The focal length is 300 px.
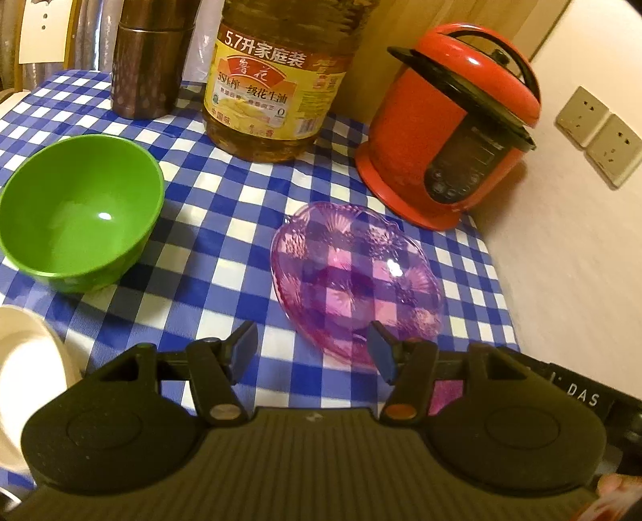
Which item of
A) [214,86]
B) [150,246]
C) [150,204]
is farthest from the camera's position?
[214,86]

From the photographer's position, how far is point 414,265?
1.194 ft

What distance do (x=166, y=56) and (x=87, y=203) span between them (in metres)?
0.227

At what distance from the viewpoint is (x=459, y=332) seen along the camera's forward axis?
1.084ft

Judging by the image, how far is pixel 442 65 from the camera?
279 mm

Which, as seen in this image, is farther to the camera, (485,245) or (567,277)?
(485,245)

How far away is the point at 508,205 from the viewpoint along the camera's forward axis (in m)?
0.437

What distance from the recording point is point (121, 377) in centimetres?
7.3

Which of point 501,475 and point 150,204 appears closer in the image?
point 501,475

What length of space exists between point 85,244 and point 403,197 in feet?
1.278

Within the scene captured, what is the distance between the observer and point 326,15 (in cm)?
23.3

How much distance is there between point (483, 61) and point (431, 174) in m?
0.163

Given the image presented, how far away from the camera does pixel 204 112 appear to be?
348 mm

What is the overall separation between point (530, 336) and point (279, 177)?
428 millimetres

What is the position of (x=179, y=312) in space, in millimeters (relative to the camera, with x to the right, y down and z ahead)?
(-111, 49, 229)

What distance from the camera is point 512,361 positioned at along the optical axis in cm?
7.6

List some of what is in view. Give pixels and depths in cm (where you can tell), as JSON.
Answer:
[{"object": "clear purple glass dish", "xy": [357, 281]}, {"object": "blue-checked tablecloth", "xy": [225, 225], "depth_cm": 29.9}, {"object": "big oil bottle", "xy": [277, 76], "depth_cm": 27.4}, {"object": "dark canister", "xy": [149, 64], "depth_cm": 29.5}, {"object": "green bowl", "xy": [80, 209], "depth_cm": 22.2}, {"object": "red electric cooker", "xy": [454, 124], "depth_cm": 29.1}]

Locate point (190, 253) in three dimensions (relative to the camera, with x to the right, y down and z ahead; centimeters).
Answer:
(-11.5, 0.0, 26.5)
